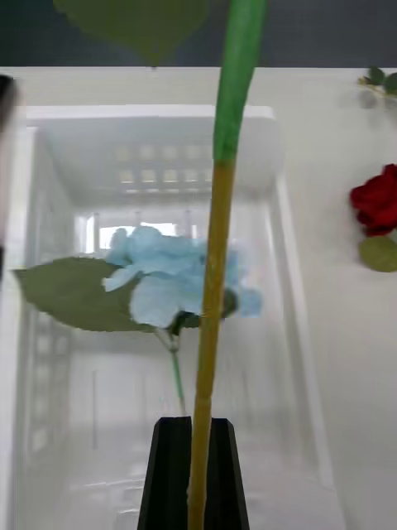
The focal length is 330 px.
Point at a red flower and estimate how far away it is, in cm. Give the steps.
Location: (376, 204)
Opposite edges: (373, 177), (373, 235)
Size in pixels = 235 - 177 = 58 px
Actual size ≈ 7.0 cm
Distance = focal length * actual size / size in pixels = 330 * 7.0 / 58 = 39.8 cm
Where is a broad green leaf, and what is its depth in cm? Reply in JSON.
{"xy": [380, 252], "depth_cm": 39.3}
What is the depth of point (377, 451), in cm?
34.9
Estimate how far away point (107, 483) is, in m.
0.308
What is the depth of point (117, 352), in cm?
34.4
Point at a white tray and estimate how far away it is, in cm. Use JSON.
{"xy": [80, 433], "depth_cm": 31.8}
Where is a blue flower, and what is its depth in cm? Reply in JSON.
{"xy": [173, 277], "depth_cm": 25.2}
